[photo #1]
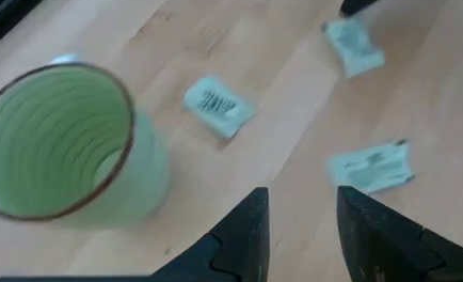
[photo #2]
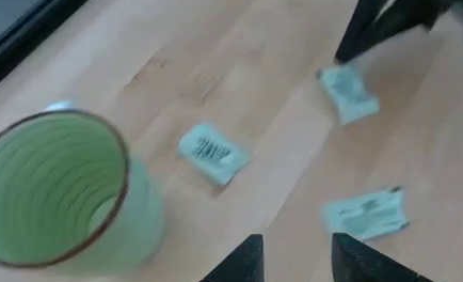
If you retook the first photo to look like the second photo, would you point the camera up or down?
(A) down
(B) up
(B)
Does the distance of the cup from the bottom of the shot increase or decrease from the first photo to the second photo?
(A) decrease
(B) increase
(A)
